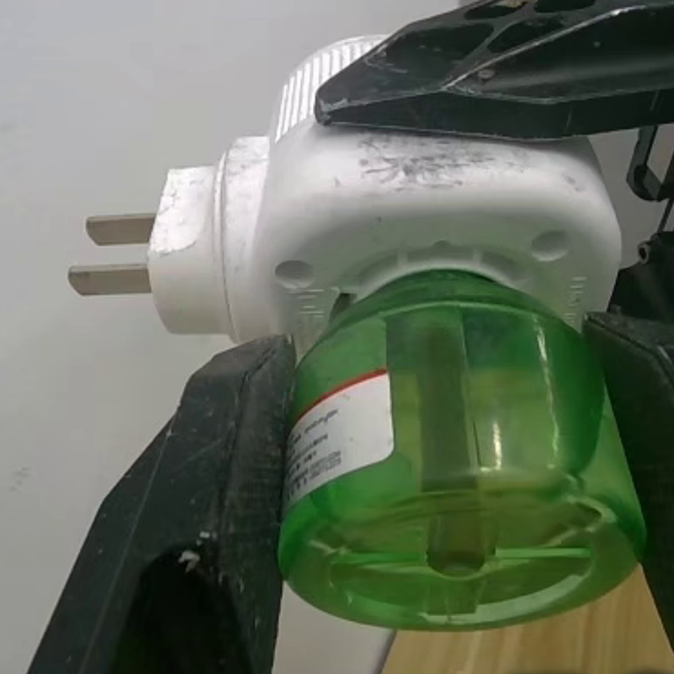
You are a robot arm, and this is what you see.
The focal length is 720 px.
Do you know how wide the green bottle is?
37 mm

